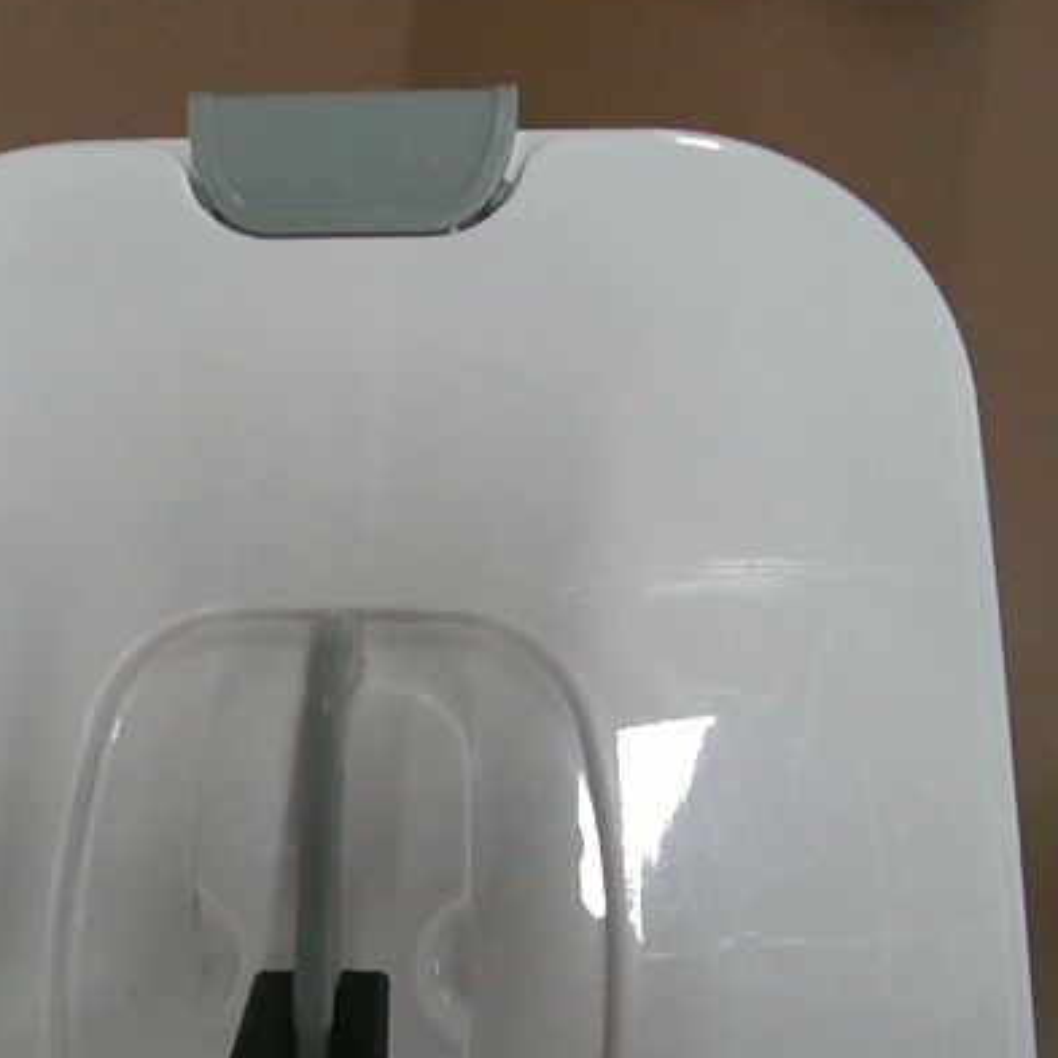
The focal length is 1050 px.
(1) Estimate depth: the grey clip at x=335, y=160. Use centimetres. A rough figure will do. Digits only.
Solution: 19
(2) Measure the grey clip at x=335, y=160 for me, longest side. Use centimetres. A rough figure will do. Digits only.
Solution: 6
